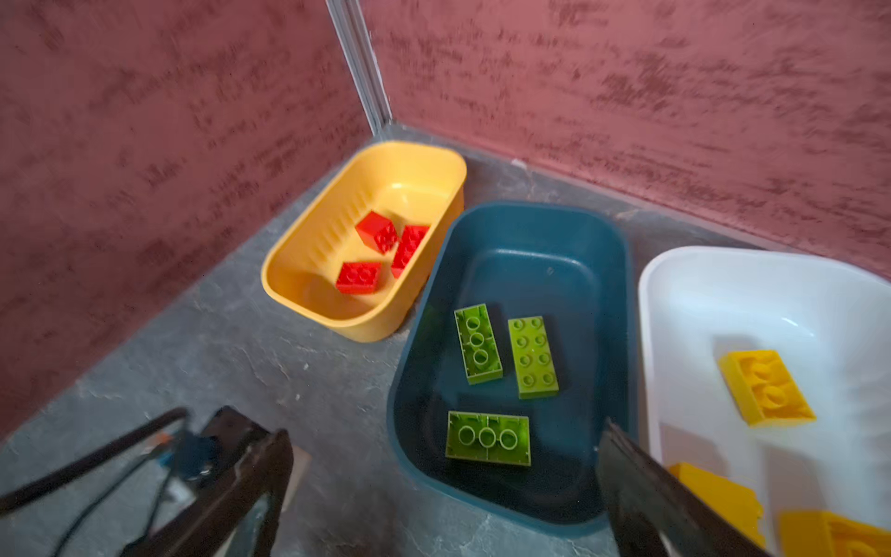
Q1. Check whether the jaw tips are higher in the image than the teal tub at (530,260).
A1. no

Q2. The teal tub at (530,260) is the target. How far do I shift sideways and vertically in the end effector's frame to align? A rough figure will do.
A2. 10 centimetres to the right; 6 centimetres down

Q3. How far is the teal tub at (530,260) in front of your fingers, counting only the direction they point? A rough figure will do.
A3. about 25 centimetres

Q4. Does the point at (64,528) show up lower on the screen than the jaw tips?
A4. yes

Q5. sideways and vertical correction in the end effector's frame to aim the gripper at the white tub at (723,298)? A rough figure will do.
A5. 25 centimetres to the right; 6 centimetres down

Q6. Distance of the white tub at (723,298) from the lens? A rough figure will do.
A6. about 28 centimetres

